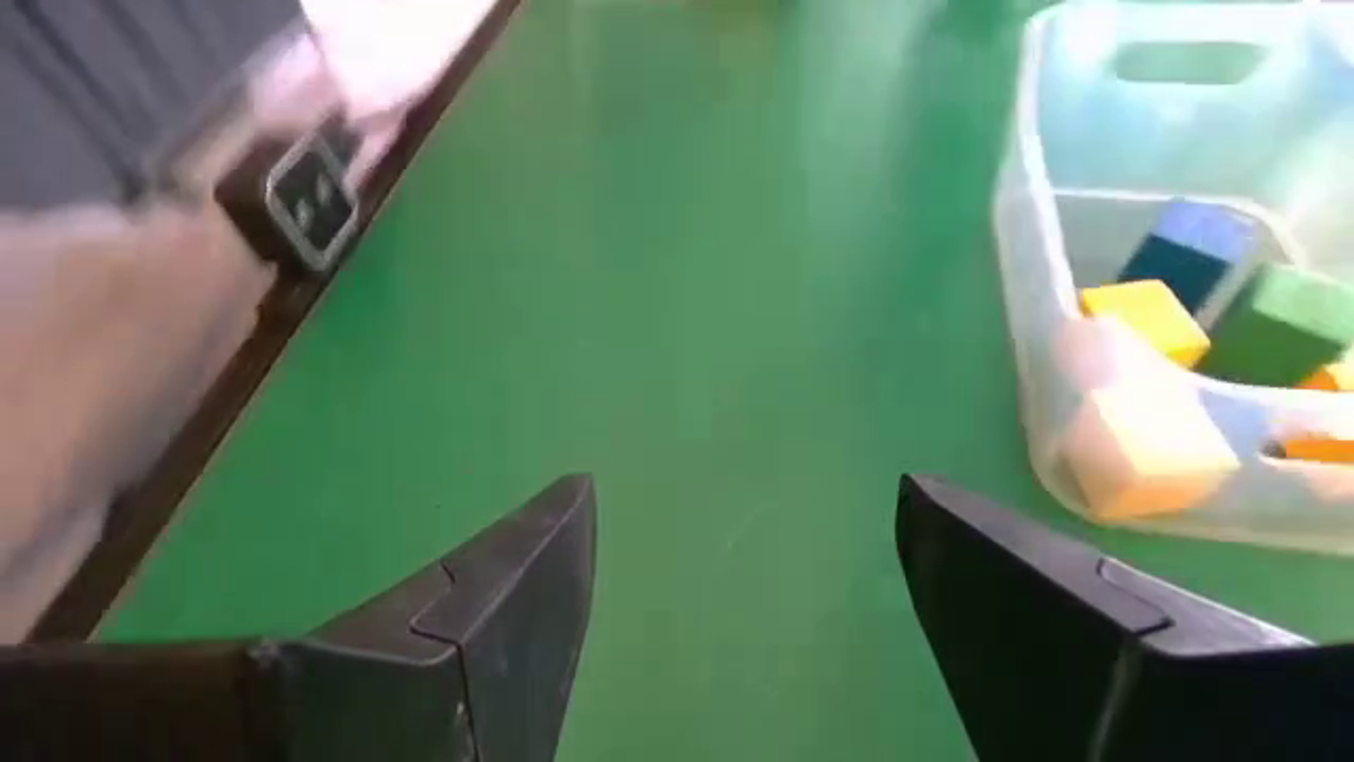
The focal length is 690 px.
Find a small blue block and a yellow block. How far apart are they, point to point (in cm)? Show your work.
Small blue block: at (1200, 240), depth ≈ 24.7 cm
Yellow block: at (1139, 303), depth ≈ 23.2 cm
Difference across the image ≈ 4.1 cm
Depth difference = 24.7 - 23.2 = 1.5 cm
Straight-line distance = sqrt(difference across the image^2 + depth difference^2) = sqrt(4.1^2 + 1.5^2) = 4.4 cm
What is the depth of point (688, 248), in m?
0.314
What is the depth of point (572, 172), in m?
0.357
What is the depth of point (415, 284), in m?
0.310
